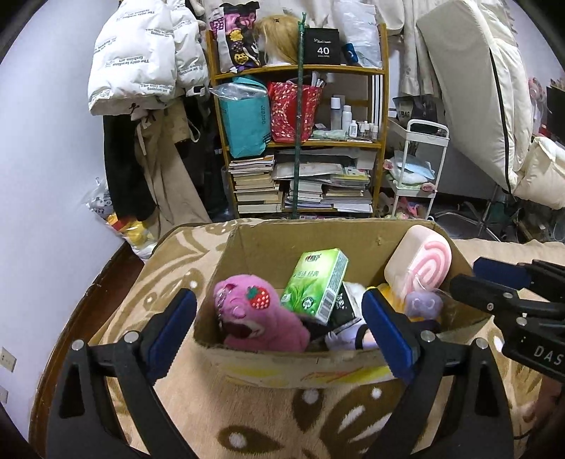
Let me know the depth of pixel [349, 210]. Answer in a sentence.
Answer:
From where the picture was taken, pixel [349, 210] is about 99.7cm away.
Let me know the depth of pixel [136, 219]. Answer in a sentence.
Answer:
From where the picture was taken, pixel [136, 219] is about 80.4cm away.
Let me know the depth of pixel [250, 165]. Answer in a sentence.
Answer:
From where the picture was taken, pixel [250, 165] is about 88.5cm away.
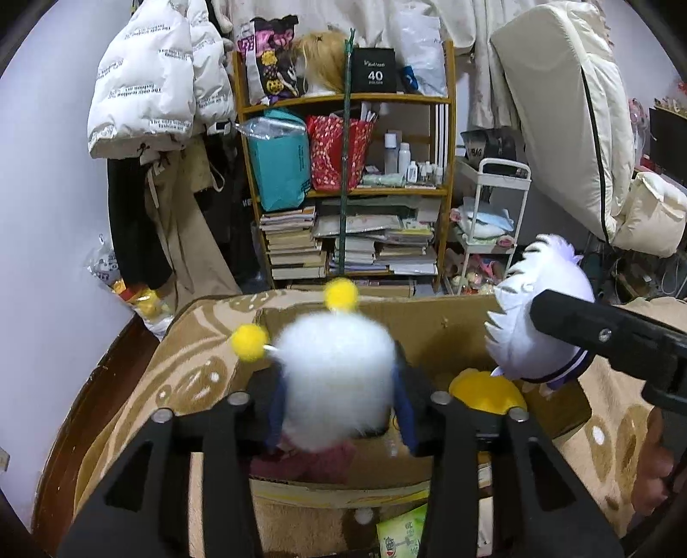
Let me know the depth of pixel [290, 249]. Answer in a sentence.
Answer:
From where the picture was taken, pixel [290, 249] is about 95.5cm away.
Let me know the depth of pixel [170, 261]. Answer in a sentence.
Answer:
From where the picture was taken, pixel [170, 261] is about 80.4cm away.
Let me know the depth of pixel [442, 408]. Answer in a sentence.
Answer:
From where the picture was taken, pixel [442, 408] is about 7.3cm away.
